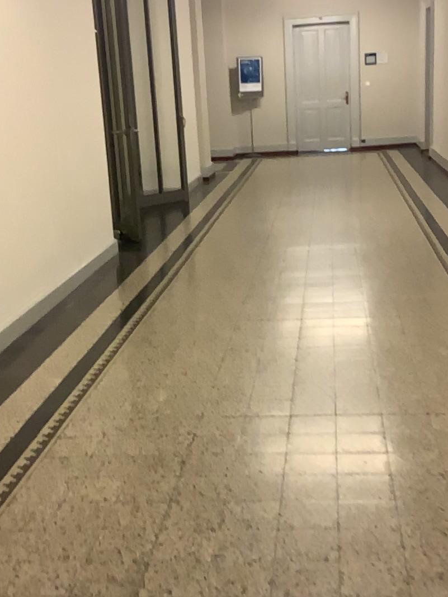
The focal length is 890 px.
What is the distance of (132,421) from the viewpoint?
12.9ft

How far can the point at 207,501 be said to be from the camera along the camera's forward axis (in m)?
3.18

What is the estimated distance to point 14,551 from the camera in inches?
115

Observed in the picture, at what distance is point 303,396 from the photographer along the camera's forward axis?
4.12 meters

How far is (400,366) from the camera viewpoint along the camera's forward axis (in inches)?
174

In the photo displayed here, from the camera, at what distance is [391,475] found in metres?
3.30

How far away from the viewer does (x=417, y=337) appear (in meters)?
4.83

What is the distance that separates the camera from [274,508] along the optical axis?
310 centimetres
